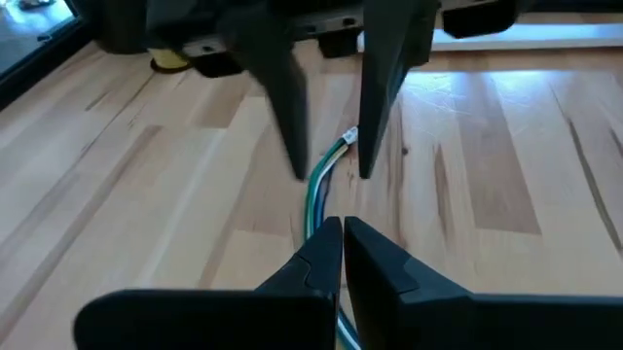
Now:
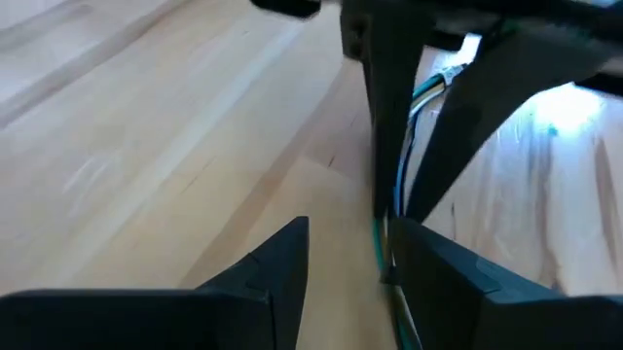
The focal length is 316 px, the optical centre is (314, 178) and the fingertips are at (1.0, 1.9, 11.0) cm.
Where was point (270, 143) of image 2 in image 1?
[213, 228]
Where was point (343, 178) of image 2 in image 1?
[266, 235]
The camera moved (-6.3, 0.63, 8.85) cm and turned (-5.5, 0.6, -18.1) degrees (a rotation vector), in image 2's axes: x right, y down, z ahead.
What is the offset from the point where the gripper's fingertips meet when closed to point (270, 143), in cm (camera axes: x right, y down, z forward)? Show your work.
Match in image 1: (213, 228)
Lens distortion: small
Without the rotation = (213, 228) rotated by (5.5, -0.6, 18.1) degrees = (204, 164)
Disparity in x = 204 - 270 = -66 px
Pixels from centre = 204 - 314 = -110 px
Depth = (focal length * move right - pixels from centre * move ahead) / disparity = (316 * (-6.3) - (-110) * 8.85) / (-66) = (-1990.8 - (-973.5)) / (-66) = -1017.3 / (-66) = 15.4 cm
Right of the camera = (x - centre x) * depth / focal length = (270 - 314) * 15.4 / 316 = -2.1 cm
Down from the camera = (y - centre y) * depth / focal length = (143 - 178) * 15.4 / 316 = -1.7 cm
Offset = (right, down, depth) - fingertips = (-2.1, -1.7, 15.4) - (1.0, 1.9, 11.0) = (-3.1, -3.6, 4.4) cm
Between the fingers? no
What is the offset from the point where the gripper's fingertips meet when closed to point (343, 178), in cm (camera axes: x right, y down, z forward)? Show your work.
Match in image 1: (266, 235)
Lens distortion: small
Without the rotation = (266, 235) rotated by (5.5, -0.6, 18.1) degrees = (253, 187)
Disparity in x = 253 - 343 = -90 px
Pixels from centre = 253 - 314 = -61 px
Depth = (focal length * move right - pixels from centre * move ahead) / disparity = (316 * (-6.3) - (-61) * 8.85) / (-90) = (-1990.8 - (-539.85)) / (-90) = -1450.95 / (-90) = 16.1 cm
Right of the camera = (x - centre x) * depth / focal length = (343 - 314) * 16.1 / 316 = 1.5 cm
Down from the camera = (y - centre y) * depth / focal length = (178 - 178) * 16.1 / 316 = 0.0 cm
Offset = (right, down, depth) - fingertips = (1.5, 0.0, 16.1) - (1.0, 1.9, 11.0) = (0.5, -1.9, 5.1) cm
Between the fingers? no
